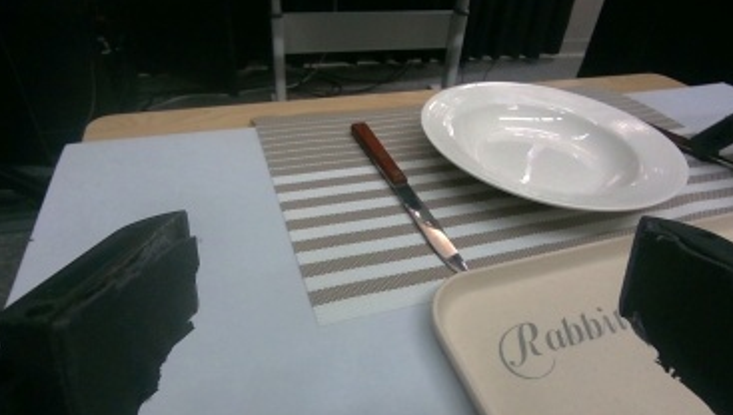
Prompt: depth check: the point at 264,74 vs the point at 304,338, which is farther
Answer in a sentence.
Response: Looking at the point at 264,74 and the point at 304,338, the one further back is the point at 264,74.

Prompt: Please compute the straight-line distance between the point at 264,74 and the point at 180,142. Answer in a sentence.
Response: The straight-line distance between the point at 264,74 and the point at 180,142 is 193.6 centimeters.

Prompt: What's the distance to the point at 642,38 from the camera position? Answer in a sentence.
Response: The point at 642,38 sits 126.2 centimeters from the camera.

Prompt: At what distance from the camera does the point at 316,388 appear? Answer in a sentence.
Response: The distance between the camera and the point at 316,388 comes out to 20.7 centimeters.

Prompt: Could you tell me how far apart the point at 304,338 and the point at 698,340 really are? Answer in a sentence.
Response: The direct distance between the point at 304,338 and the point at 698,340 works out to 18.8 centimeters.

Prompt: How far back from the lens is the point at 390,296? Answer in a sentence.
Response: The camera sees the point at 390,296 at a depth of 25.6 centimeters.

